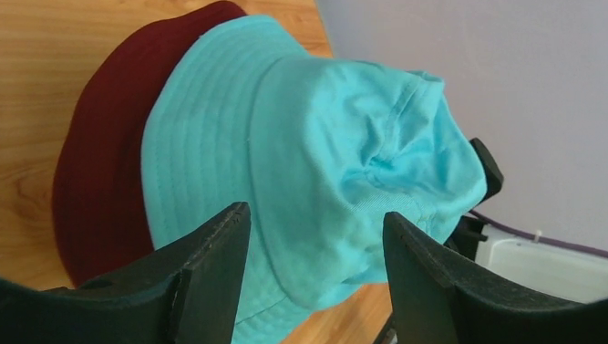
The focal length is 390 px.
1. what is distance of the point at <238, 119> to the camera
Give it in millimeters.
Roughly 207 millimeters
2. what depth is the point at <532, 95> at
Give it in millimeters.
Roughly 695 millimeters
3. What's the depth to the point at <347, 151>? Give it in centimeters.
Roughly 20.4 centimeters
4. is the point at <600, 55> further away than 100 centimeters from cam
Nope
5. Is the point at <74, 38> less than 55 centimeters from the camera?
Yep
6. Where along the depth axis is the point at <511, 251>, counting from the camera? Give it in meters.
Roughly 0.444 meters
